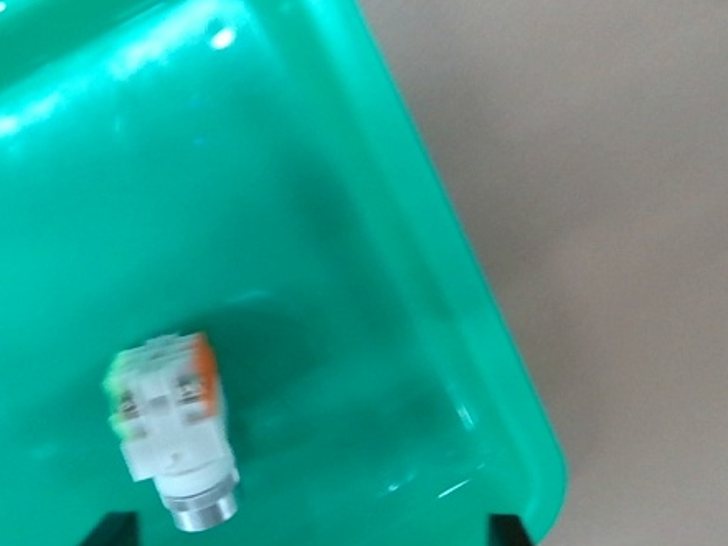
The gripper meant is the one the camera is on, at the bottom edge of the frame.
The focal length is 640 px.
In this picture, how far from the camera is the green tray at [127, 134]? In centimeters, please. 20.6 cm
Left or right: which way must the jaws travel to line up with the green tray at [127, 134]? left
